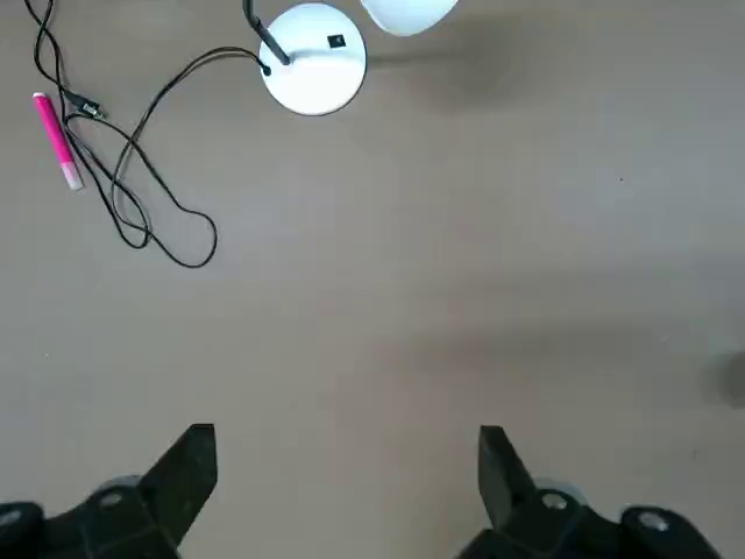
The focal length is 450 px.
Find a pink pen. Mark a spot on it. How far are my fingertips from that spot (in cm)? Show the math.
Where the fingertips would meet: at (350, 432), depth ≈ 15.6 cm
Pink pen: at (42, 101), depth ≈ 60.4 cm
Ahead = object depth - fingertip depth = 60.4 - 15.6 = 44.8 cm
Right of the fingertips ≈ -43.9 cm
Down from the fingertips ≈ -29.9 cm
Straight-line distance = sqrt(ahead^2 + right^2 + down^2) = sqrt(44.8^2 + (-43.9)^2 + (-29.9)^2) = 69.5 cm
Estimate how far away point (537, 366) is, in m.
0.625
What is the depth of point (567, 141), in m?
0.596
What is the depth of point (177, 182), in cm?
61.7
